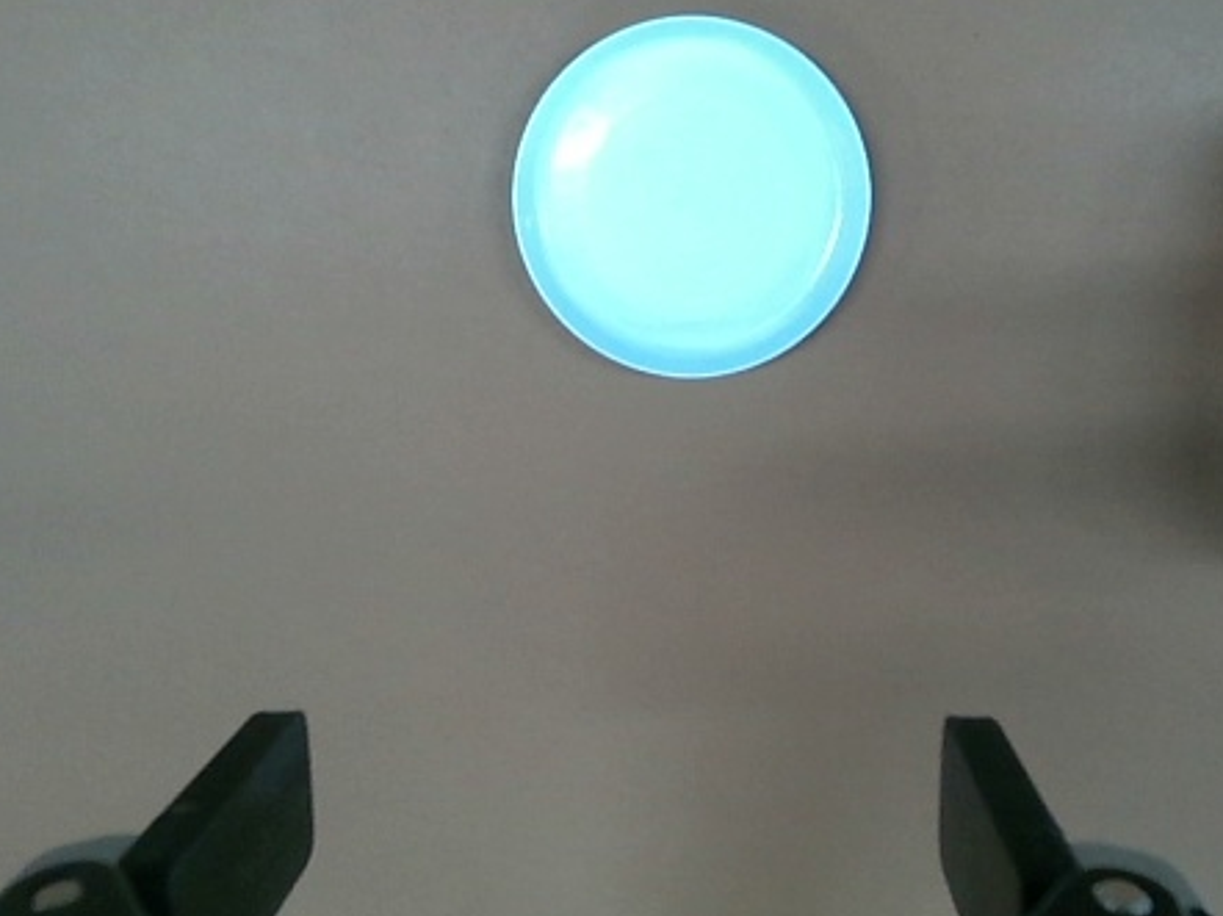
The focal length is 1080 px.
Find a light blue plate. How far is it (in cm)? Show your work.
Pixel: (693, 195)
Edge pixels: (691, 17), (691, 377)
Apparent span = 377 - 17 = 360 px
True span ≈ 18.6 cm
Depth = focal length · true span / apparent span = 1080 · 18.6 / 360 = 55.8 cm
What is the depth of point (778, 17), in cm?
55.9
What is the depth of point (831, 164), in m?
0.561
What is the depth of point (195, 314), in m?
0.587
